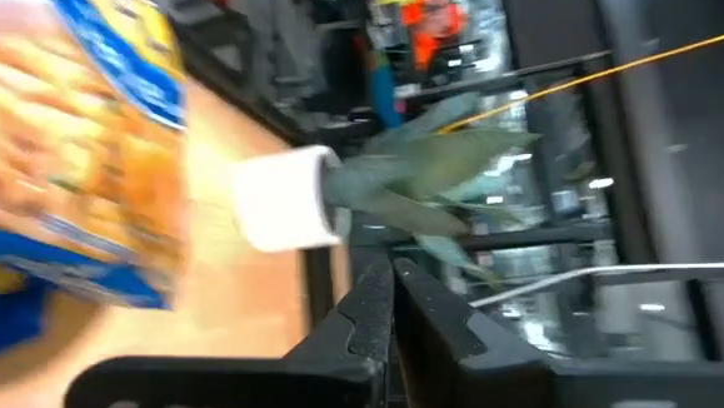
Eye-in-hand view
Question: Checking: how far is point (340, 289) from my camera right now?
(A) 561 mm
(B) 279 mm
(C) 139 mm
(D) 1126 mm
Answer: A

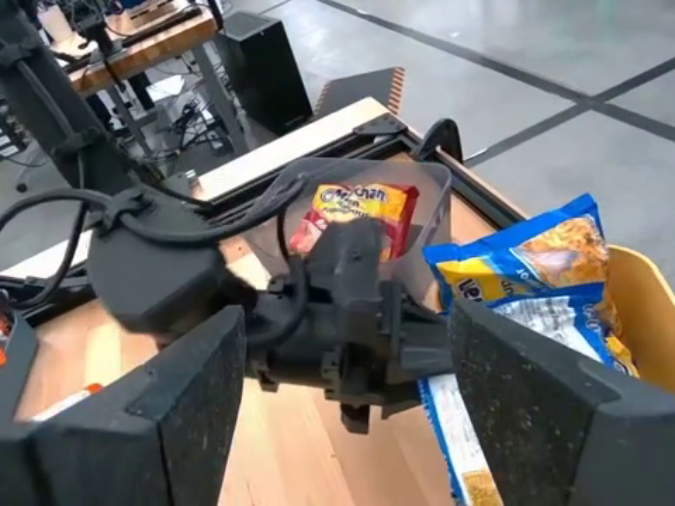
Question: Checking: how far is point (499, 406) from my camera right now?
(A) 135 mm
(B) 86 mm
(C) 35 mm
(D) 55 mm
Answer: B

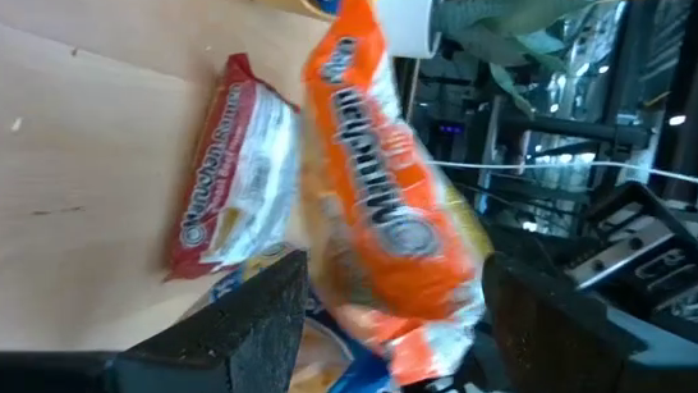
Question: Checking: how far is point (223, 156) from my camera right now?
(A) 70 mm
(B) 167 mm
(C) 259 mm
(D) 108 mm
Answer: C

